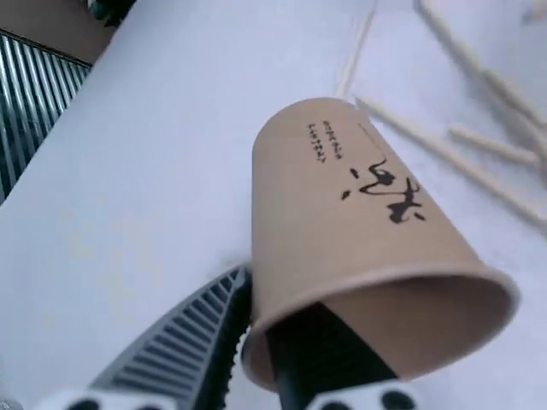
The distance between the lens and pixel (203,138) is 293 mm.
The depth offset of pixel (107,261) relative to pixel (534,348) is 178 mm.
In camera coordinates, pixel (391,101) has a depth of 212 mm.
